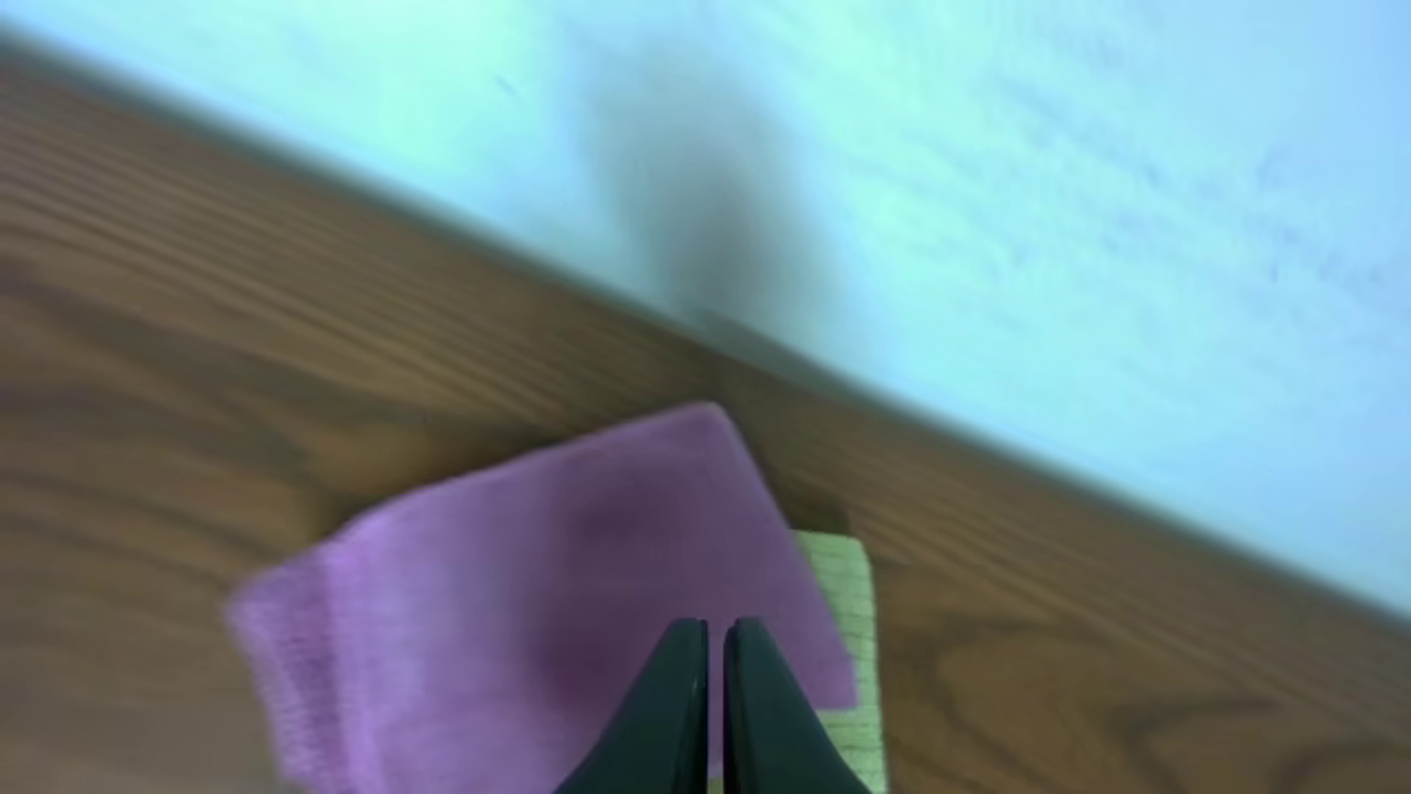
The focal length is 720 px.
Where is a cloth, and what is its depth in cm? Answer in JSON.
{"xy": [448, 638], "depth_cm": 19.6}
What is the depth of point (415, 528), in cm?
20.2
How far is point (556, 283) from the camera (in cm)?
31.6
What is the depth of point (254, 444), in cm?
25.3
